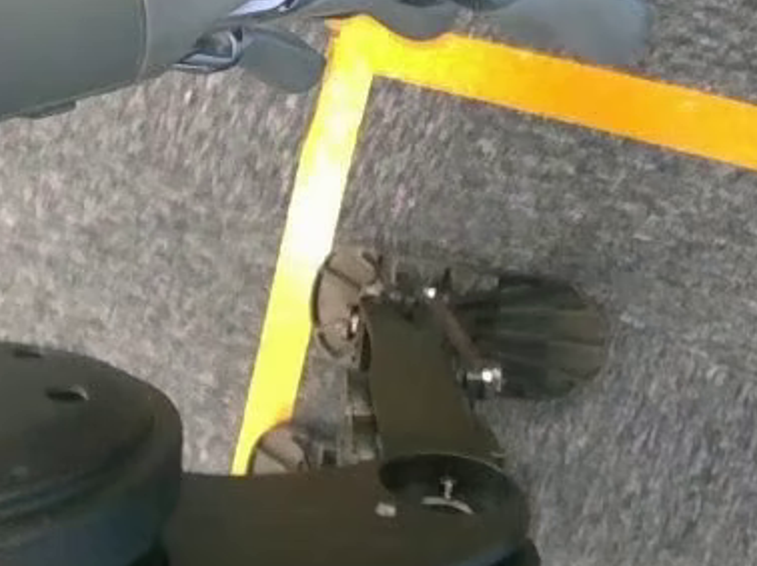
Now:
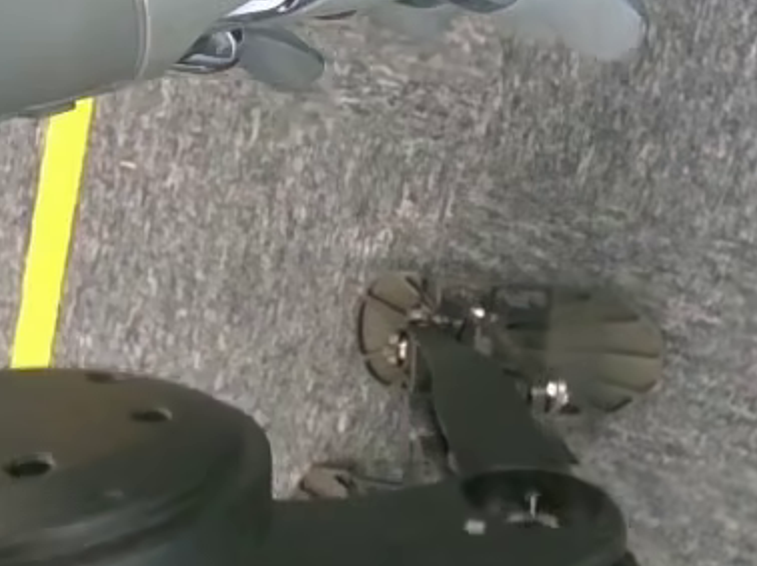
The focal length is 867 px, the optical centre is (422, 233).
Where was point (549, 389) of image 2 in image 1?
[485, 374]
